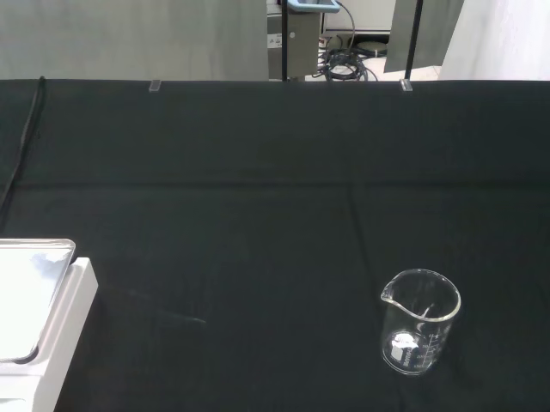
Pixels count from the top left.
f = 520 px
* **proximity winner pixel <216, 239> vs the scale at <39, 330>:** the scale at <39, 330>
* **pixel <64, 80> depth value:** 1063 millimetres
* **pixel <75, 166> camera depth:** 842 millimetres
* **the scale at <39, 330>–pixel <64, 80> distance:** 679 millimetres
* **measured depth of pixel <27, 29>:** 1409 millimetres
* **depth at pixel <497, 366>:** 570 millimetres
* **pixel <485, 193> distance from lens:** 799 millimetres
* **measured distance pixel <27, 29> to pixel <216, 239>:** 1039 millimetres
